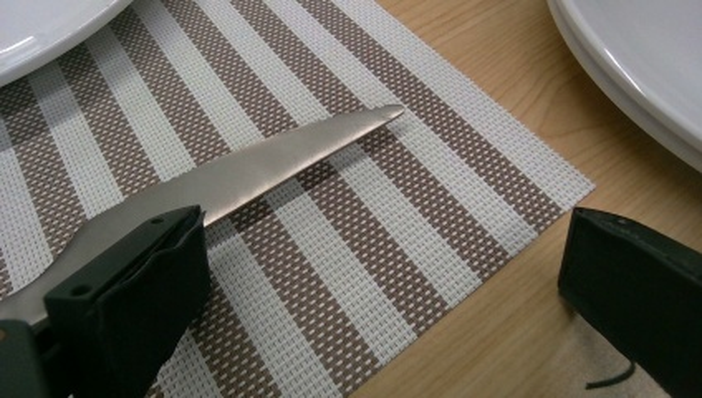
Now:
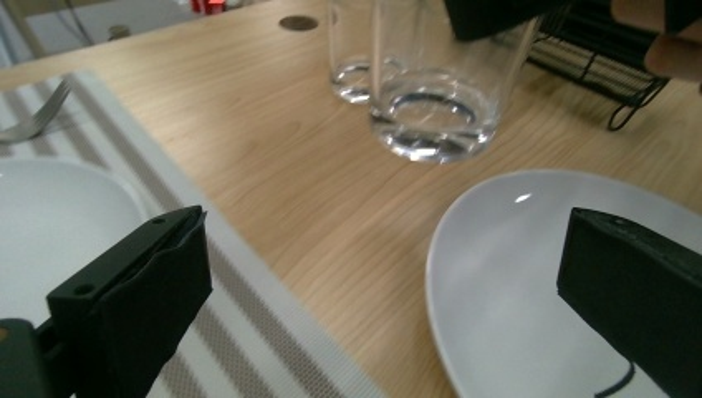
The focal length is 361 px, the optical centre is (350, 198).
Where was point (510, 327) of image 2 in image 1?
[654, 27]
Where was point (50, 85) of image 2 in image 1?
out of view
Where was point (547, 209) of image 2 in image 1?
out of view
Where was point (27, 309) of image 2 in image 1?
out of view
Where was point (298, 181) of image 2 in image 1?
out of view
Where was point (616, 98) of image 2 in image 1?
out of view
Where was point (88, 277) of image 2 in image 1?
on the gripper
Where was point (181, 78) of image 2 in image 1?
out of view
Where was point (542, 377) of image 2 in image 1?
[697, 78]
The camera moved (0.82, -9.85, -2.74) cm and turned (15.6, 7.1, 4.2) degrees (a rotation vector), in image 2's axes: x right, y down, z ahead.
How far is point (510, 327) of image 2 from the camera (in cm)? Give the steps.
In image 1: (654, 27)
Lens distortion: small
Without the rotation = (654, 27) rotated by (-15.6, -7.1, -4.2) degrees = (556, 129)
Disparity in y = 129 - 327 = -198 px
Pixels from centre = 129 - 198 = -69 px
Depth = (focal length × move down - pixels from centre × move ahead) / disparity = (361 × (-9.85) - (-69) × (-2.74)) / (-198) = (-3555.85 - 189.06) / (-198) = -3744.91 / (-198) = 18.9 cm
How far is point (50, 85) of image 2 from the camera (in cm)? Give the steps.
In image 1: out of view, so can't triangulate
Depth by eye ≈ 32.3 cm
